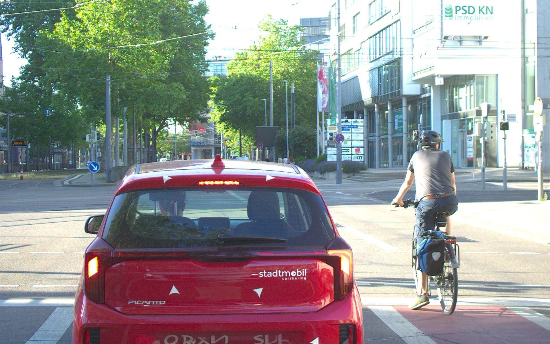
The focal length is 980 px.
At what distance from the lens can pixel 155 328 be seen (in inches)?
200

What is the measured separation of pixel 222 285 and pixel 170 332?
1.16 ft

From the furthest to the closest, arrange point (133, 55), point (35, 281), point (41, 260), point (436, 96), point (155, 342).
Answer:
point (436, 96) → point (133, 55) → point (41, 260) → point (35, 281) → point (155, 342)

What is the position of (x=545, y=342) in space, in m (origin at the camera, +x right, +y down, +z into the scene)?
(2.32, 1.46, 8.33)

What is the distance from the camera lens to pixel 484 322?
9.24 m

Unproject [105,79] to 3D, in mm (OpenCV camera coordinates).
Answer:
(-10846, -5686, 63434)

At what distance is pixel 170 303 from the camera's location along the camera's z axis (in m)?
5.09

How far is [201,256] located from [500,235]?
15.3m

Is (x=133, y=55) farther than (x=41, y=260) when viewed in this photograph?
Yes

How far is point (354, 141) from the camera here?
68.7 metres

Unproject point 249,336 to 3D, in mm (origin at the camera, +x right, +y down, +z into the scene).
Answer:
(-121, 865, 5090)

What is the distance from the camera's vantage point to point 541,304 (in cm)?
1045

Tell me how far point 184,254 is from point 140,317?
40 cm

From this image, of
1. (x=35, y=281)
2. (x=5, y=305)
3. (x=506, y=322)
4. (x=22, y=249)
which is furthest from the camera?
(x=22, y=249)

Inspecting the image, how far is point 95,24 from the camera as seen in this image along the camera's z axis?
215ft

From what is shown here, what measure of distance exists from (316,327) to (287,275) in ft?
1.00

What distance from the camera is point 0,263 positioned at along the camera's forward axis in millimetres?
13866

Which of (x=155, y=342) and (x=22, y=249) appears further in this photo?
(x=22, y=249)

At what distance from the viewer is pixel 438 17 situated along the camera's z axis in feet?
230

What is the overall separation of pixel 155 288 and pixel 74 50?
191ft

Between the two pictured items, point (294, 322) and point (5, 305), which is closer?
point (294, 322)

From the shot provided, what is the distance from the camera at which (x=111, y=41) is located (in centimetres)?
6234

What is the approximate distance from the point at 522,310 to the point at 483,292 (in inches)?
51.7
